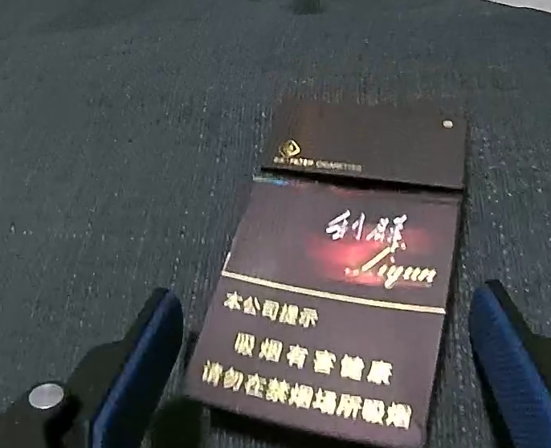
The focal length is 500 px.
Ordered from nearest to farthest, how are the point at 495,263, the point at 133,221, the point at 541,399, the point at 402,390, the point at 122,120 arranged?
the point at 541,399 → the point at 402,390 → the point at 495,263 → the point at 133,221 → the point at 122,120

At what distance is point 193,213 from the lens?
15.5cm

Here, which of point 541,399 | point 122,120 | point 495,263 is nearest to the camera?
point 541,399

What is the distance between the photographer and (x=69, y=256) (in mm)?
156

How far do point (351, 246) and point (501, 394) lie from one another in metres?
0.05

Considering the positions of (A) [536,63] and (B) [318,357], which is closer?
(B) [318,357]

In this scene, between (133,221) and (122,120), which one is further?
(122,120)

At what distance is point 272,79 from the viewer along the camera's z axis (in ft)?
0.59

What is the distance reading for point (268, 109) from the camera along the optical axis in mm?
171

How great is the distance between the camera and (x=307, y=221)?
123 millimetres

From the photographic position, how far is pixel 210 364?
11.1 centimetres

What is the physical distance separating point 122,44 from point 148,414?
174mm

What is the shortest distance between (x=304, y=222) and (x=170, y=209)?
54 mm

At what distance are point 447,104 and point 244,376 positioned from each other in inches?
4.39

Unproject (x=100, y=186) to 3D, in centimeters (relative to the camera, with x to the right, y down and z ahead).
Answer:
(-6.3, -1.2, 16.9)

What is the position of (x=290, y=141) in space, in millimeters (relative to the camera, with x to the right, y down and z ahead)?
(4, -23, 136)

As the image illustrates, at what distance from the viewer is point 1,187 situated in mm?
181

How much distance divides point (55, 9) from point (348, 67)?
224 millimetres

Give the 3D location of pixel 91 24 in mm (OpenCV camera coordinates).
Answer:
(-114, -117, 267)

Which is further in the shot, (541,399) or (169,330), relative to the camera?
(169,330)

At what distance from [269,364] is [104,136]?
118 mm

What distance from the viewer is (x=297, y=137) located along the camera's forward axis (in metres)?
0.14

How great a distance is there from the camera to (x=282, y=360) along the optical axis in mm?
107
